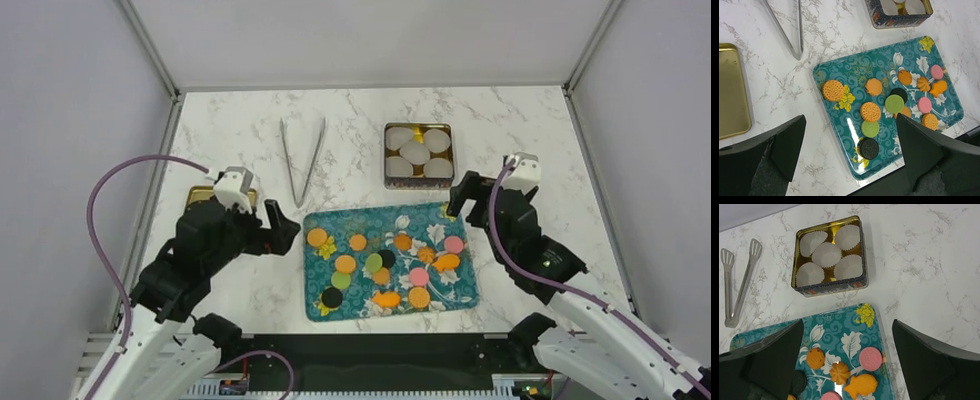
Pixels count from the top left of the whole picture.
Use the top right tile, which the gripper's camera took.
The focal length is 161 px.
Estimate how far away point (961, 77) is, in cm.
51.2
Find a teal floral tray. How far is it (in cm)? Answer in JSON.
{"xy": [841, 77], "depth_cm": 37.1}
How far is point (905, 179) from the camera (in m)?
0.379
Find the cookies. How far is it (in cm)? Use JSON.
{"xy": [871, 111], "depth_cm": 36.2}
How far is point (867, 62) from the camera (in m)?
0.401
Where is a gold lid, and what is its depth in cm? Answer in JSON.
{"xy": [731, 90], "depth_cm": 29.1}
